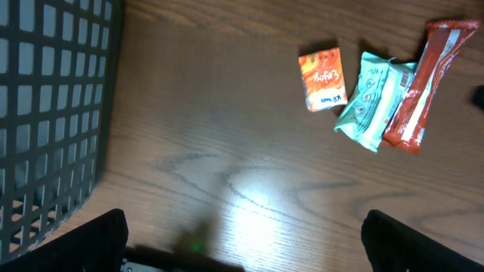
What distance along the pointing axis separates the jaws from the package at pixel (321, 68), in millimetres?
Estimated 250 millimetres.
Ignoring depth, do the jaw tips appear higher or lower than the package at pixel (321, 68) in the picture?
The jaw tips are lower in the picture.
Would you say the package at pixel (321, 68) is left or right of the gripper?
Going by the photo, right.
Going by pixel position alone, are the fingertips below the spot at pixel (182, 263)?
No.
